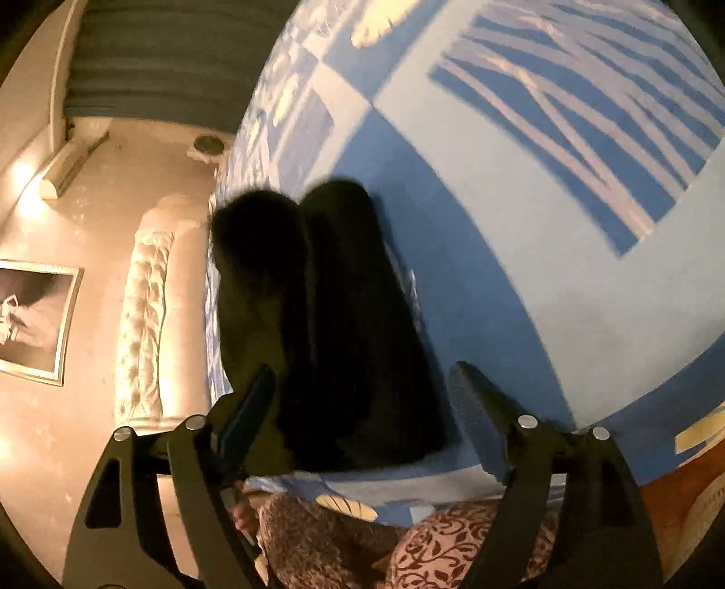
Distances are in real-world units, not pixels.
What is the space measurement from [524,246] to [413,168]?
0.09 m

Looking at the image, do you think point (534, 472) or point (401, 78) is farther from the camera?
point (401, 78)

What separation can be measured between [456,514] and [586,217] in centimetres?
19.9

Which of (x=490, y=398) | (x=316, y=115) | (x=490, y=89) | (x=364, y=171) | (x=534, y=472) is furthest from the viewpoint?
(x=316, y=115)

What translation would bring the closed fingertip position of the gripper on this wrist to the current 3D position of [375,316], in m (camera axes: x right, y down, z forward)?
(0.005, -0.025, 0.013)

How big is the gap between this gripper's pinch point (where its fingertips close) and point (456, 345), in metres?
0.04

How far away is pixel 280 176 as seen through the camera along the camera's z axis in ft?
1.29

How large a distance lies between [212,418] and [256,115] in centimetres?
102.9

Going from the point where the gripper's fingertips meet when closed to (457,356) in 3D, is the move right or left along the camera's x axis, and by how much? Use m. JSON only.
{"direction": "right", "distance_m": 0.043}

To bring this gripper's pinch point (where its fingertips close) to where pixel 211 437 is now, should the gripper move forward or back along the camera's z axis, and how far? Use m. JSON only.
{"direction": "back", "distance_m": 0.062}

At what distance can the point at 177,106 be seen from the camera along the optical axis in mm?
1967

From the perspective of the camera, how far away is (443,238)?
134 millimetres

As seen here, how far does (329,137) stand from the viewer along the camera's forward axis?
25.5cm

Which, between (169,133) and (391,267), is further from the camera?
(169,133)

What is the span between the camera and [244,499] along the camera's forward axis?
0.31m

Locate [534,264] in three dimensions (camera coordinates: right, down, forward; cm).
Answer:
(6.7, -1.1, 9.4)

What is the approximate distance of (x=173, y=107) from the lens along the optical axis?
1.96 m

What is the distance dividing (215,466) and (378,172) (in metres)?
0.19

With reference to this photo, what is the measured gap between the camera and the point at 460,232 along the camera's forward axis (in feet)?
0.41

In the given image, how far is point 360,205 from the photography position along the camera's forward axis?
0.549ft

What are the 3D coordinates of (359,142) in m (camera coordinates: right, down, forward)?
(-0.003, -0.125, 0.207)

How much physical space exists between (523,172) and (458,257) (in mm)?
51

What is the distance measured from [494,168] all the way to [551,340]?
0.08 meters

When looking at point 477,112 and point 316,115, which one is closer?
point 477,112

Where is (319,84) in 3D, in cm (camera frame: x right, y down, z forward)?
(-6.0, -29.2, 30.6)

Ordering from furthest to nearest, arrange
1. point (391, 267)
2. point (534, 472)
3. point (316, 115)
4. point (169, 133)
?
point (169, 133) > point (316, 115) > point (391, 267) > point (534, 472)

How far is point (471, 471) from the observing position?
0.11m
